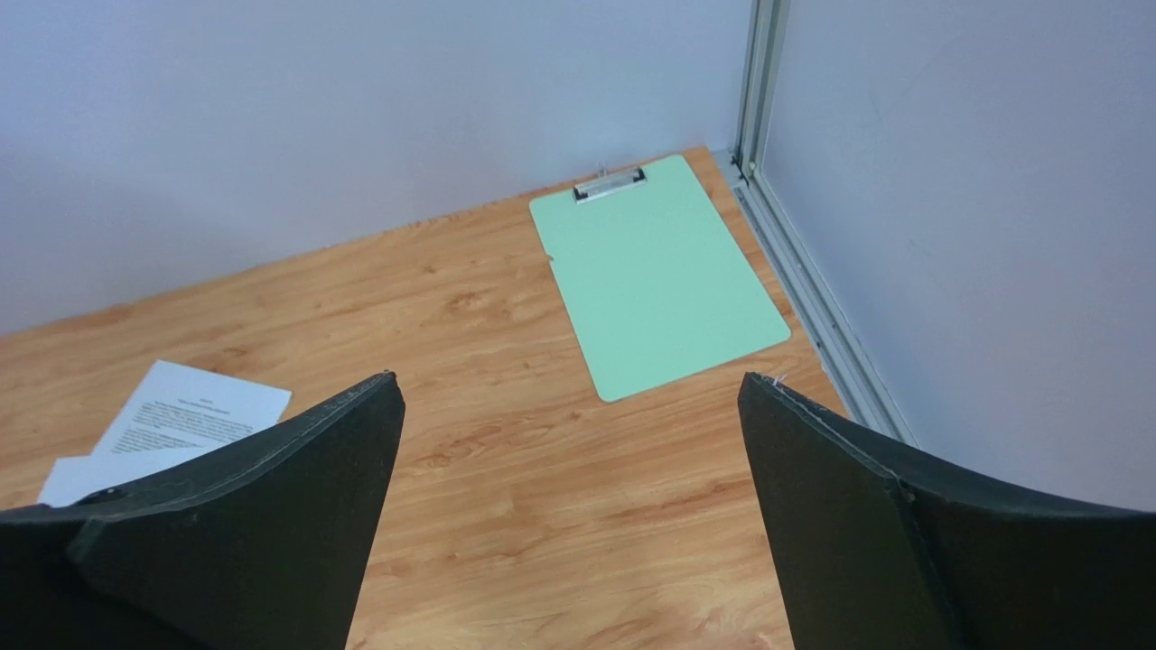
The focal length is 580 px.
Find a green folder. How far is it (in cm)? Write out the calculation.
Position in the image: (672, 312)
Edges: (564, 305), (735, 242)
Size in pixels = √((735 − 564)² + (305 − 242)²) = 182 px
Actual size ≈ 21.9 cm
Distance = focal length × actual size / size in pixels = 580 × 21.9 / 182 = 69.8 cm
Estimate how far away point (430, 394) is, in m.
0.65
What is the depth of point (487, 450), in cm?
60.4
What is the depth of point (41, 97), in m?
0.55
